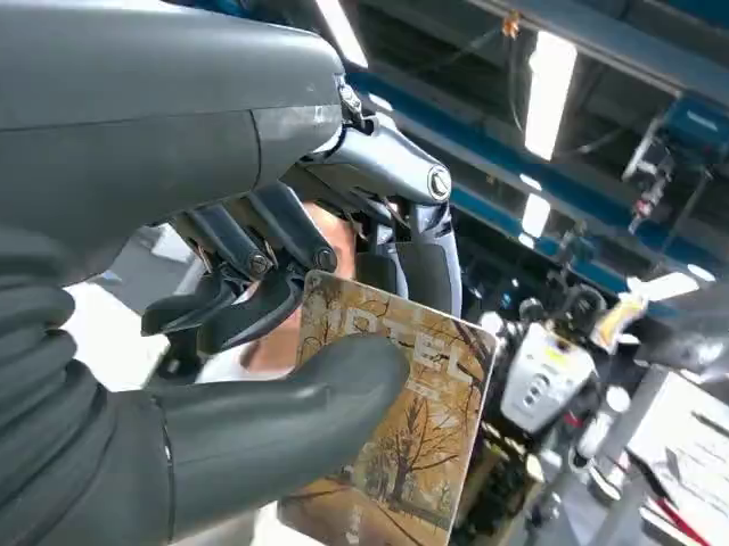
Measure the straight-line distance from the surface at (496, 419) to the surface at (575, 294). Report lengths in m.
roughly 0.56 m

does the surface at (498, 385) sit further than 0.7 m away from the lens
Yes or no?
yes

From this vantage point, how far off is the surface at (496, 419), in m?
roughly 1.81 m

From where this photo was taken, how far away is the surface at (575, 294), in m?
roughly 1.84 m

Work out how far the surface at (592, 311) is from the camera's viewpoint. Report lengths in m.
roughly 1.79 m

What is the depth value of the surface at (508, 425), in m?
roughly 1.79 m

